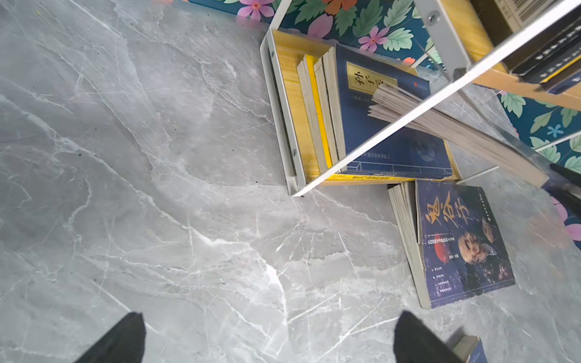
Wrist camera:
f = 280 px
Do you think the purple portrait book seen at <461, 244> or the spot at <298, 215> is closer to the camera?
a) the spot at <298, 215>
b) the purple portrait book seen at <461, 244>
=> a
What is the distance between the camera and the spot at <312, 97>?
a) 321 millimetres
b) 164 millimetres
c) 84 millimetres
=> a
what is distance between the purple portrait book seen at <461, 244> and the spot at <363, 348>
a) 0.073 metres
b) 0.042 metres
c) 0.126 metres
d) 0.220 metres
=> d
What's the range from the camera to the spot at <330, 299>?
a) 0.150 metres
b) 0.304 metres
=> b
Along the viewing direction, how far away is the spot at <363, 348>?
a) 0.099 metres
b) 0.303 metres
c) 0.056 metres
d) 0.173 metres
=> b
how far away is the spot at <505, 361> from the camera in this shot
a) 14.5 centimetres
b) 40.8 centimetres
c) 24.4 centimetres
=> b
